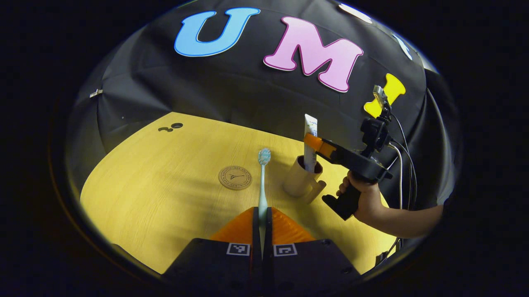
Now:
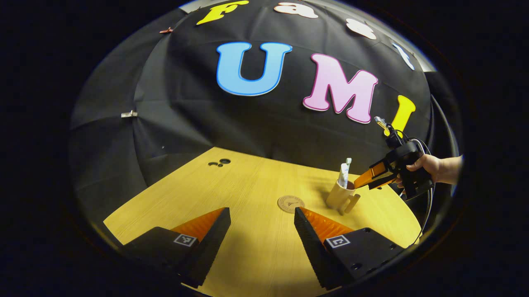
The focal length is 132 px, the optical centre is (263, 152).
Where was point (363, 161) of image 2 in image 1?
[336, 133]
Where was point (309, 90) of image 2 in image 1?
[272, 49]
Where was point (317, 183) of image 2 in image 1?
[275, 154]
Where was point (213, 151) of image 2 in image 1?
[169, 116]
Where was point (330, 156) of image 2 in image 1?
[296, 123]
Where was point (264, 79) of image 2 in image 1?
[221, 39]
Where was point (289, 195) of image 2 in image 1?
[236, 165]
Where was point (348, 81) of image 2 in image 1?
[324, 45]
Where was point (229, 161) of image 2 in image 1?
[181, 125]
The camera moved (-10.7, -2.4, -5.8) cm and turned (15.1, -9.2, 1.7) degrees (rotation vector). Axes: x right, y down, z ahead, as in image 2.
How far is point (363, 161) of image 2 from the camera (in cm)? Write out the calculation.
Same point in image 1: (336, 133)
Lens distortion: too large to triangulate
Depth by eye ~ 58.9 cm
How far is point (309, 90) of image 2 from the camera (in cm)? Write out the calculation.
Same point in image 1: (272, 49)
Lens distortion: too large to triangulate
Depth by eye ~ 47.6 cm
